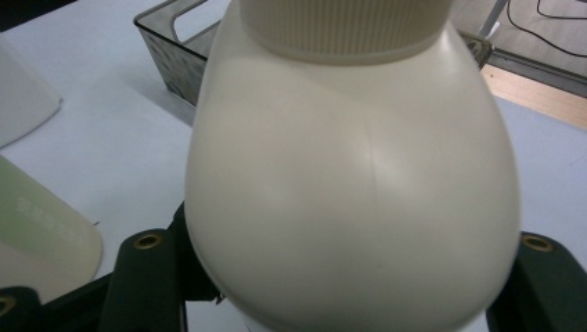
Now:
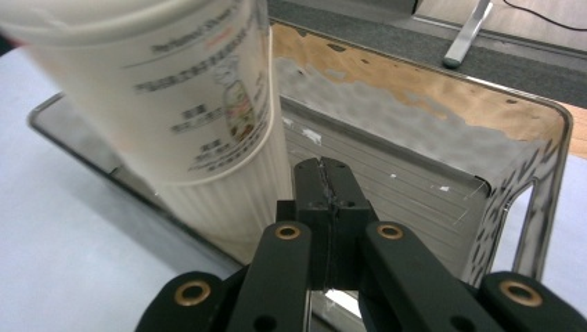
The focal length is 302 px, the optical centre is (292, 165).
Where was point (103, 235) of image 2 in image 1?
[164, 118]
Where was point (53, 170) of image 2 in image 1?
[125, 77]
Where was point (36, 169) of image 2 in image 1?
[113, 75]
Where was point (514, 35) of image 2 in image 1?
[516, 53]
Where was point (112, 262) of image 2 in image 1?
[171, 134]
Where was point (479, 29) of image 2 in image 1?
hidden
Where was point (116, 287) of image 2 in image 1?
[174, 148]
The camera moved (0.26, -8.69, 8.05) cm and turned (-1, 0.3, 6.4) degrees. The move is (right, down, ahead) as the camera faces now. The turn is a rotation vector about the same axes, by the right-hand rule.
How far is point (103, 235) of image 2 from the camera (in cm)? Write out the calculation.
Match in image 1: (164, 118)
Lens distortion: small
With the camera's turn undone = (164, 118) rotated by (1, -0.3, -6.4) degrees = (157, 127)
Disparity in y = 127 − 235 = -108 px
Pixels from centre = 127 − 165 = -38 px
Depth = (focal length × move down − pixels from centre × move ahead) ÷ disparity = (302 × (-8.69) − (-38) × 8.05) ÷ (-108) = (-2624.38 − (-305.9)) ÷ (-108) = -2318.48 ÷ (-108) = 21.5 cm
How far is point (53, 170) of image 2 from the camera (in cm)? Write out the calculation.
Match in image 1: (125, 77)
Lens distortion: small
With the camera's turn undone = (125, 77) rotated by (1, -0.3, -6.4) degrees = (113, 90)
Disparity in y = 90 − 170 = -80 px
Pixels from centre = 90 − 165 = -75 px
Depth = (focal length × move down − pixels from centre × move ahead) ÷ disparity = (302 × (-8.69) − (-75) × 8.05) ÷ (-80) = (-2624.38 − (-603.75)) ÷ (-80) = -2020.63 ÷ (-80) = 25.3 cm
